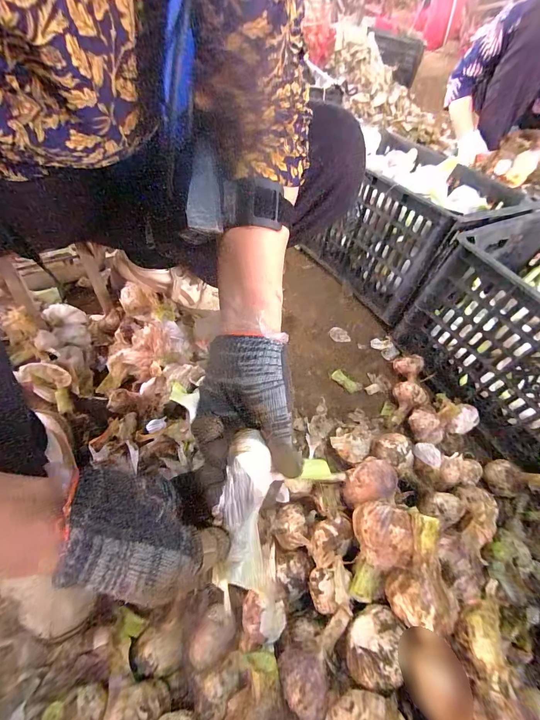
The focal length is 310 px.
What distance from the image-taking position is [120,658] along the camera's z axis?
0.280 m

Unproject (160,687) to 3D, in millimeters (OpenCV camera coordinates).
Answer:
(-98, 294, 276)

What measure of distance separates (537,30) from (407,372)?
1082mm

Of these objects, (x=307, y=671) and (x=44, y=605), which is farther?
(x=44, y=605)

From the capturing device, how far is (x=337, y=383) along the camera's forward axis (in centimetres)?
52.2

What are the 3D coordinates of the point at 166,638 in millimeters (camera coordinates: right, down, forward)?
(-98, 263, 291)

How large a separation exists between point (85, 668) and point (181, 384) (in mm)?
287

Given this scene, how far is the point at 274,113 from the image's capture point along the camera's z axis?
0.232 meters

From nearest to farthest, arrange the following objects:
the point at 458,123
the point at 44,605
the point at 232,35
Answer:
the point at 232,35 < the point at 44,605 < the point at 458,123

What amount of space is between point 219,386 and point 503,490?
461 millimetres

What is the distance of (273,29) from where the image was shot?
19.4cm

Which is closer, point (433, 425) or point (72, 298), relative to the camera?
point (433, 425)

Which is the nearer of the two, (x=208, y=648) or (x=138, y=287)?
(x=208, y=648)

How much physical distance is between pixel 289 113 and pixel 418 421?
17.05 inches

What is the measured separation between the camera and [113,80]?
16.8cm

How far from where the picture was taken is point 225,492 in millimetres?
218

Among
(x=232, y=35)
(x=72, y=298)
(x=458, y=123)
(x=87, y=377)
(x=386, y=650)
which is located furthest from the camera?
(x=458, y=123)

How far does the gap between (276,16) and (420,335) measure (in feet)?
1.582

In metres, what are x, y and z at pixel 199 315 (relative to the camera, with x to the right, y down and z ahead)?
(-0.126, -0.079, 0.550)

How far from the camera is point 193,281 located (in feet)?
1.773

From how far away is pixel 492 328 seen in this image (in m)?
0.453

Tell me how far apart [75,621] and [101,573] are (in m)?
0.210

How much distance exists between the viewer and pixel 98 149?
197 millimetres
